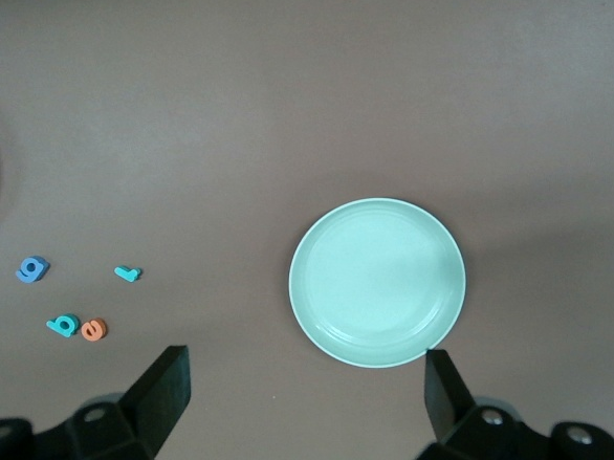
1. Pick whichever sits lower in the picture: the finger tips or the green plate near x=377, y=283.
In the picture, the finger tips appear lower than the green plate near x=377, y=283.
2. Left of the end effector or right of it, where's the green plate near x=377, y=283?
To reach the green plate, the hand has to go right.
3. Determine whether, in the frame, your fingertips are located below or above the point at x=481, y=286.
In the frame, the fingertips are below the point at x=481, y=286.
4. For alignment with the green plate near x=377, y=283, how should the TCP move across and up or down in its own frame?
Aligning the claw with the green plate near x=377, y=283 in the end effector's frame takes 6.0 cm right and 6.1 cm down.
